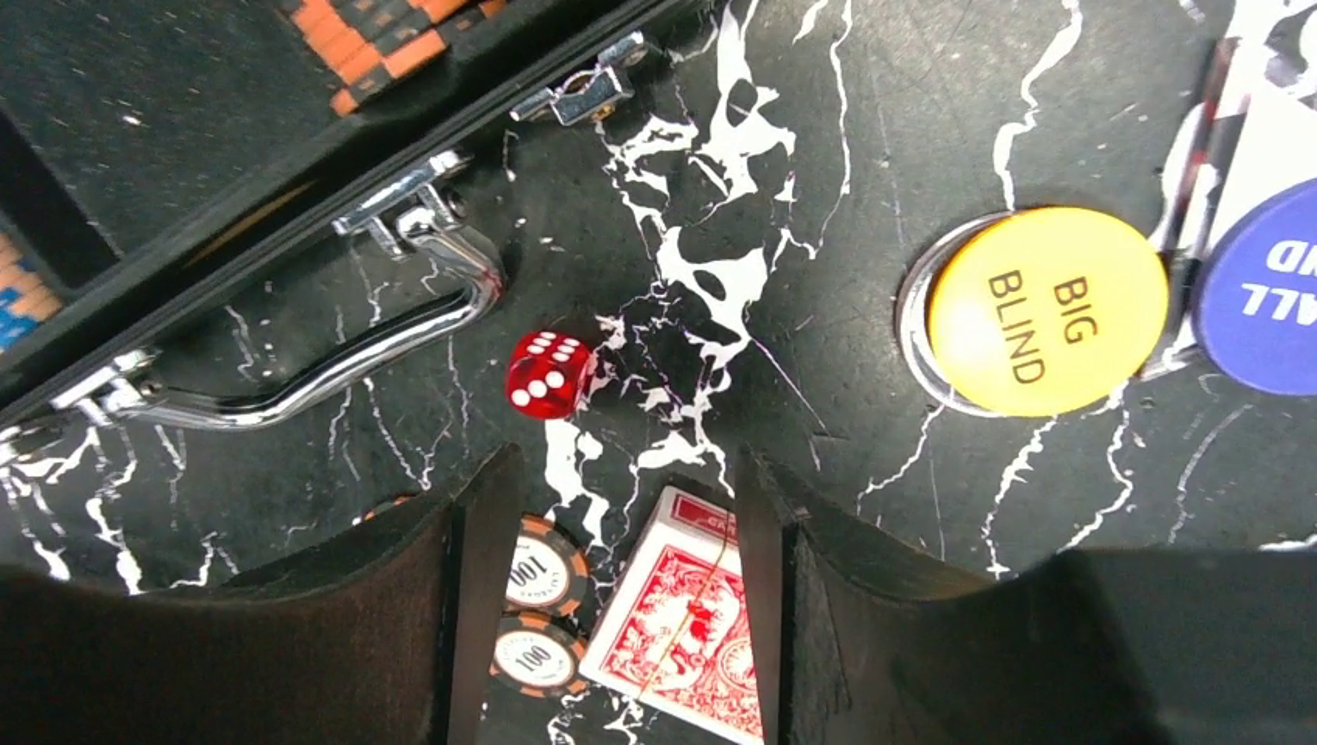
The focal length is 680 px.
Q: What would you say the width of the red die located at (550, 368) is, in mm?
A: Approx. 19 mm.
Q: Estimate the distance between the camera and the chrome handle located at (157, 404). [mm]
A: Approx. 175 mm.
